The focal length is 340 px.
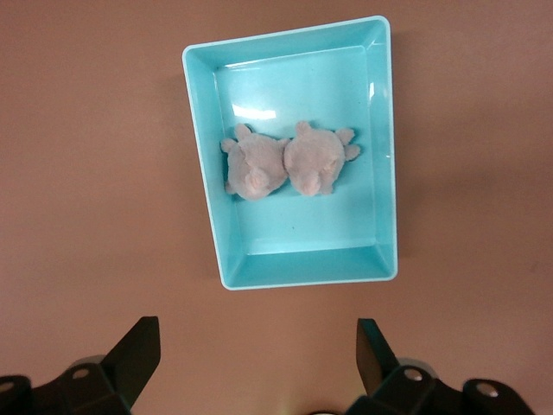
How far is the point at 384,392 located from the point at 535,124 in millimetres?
532

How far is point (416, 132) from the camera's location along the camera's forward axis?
49.0 cm

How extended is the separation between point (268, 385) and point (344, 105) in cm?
52.1

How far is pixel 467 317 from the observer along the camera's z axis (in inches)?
22.19

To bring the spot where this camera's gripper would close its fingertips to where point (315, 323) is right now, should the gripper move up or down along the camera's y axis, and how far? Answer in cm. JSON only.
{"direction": "down", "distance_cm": 13.7}

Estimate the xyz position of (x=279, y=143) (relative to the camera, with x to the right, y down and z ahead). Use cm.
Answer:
(0.0, -9.5, 47.6)

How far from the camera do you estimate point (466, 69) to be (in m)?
0.461

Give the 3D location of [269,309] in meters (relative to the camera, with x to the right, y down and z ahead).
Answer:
(-0.018, 0.173, 0.591)

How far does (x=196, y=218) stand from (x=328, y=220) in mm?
217

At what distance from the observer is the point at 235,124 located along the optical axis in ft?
1.667

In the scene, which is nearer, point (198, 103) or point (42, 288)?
point (198, 103)

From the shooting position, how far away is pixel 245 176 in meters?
0.450

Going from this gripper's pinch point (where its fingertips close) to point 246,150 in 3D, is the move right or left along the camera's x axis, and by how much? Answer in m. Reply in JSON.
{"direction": "left", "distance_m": 0.034}

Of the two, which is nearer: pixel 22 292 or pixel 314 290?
pixel 314 290

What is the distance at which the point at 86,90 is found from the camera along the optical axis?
1.681ft

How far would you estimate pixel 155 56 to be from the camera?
1.611ft

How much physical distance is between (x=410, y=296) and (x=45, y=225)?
64.3 centimetres

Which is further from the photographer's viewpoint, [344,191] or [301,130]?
[344,191]

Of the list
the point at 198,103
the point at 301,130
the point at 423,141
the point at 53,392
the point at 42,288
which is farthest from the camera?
the point at 42,288

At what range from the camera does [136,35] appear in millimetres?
485

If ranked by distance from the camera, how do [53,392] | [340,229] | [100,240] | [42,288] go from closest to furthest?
[53,392], [340,229], [100,240], [42,288]

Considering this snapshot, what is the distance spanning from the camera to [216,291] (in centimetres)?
59.0

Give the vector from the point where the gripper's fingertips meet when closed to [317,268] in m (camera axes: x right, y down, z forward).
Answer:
(0.067, 0.023, 0.333)

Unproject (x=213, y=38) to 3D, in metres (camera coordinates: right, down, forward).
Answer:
(-0.094, -0.248, 0.477)

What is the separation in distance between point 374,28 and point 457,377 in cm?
59.2

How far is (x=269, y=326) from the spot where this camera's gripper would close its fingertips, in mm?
459

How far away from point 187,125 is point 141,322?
41.9cm
